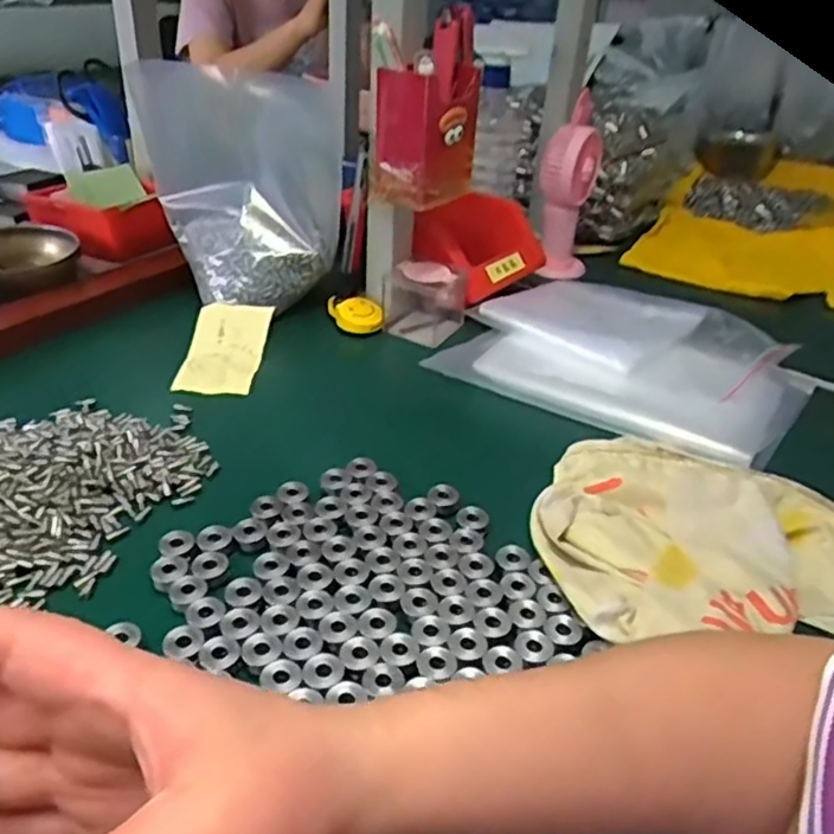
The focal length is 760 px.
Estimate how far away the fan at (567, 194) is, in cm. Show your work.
Opposite edges: (584, 88), (554, 279)
Actual size ~ 20.9 cm
Size in the image = sqrt((584 - 554)**2 + (279 - 88)**2) = 193 px
Distance = focal length * actual size / size in the image = 760 * 20.9 / 193 = 82.3 cm
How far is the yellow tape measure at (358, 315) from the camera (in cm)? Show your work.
Opposite edges: (327, 312), (383, 312)
Actual size ~ 5.0 cm
Size in the image = 383 - 327 = 56 px
Distance = focal length * actual size / size in the image = 760 * 5.0 / 56 = 67.9 cm
